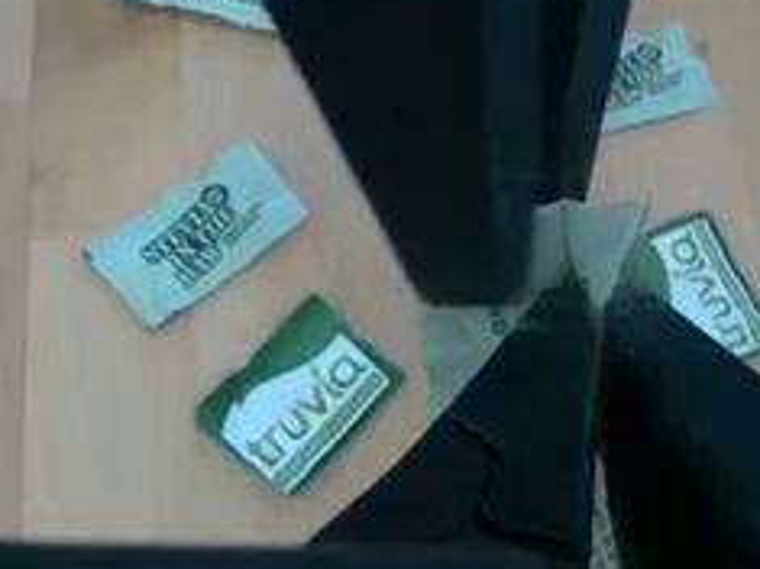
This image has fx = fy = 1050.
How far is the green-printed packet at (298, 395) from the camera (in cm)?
30.0
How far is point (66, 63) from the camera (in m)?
0.343
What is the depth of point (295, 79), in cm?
35.3
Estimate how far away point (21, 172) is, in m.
0.324
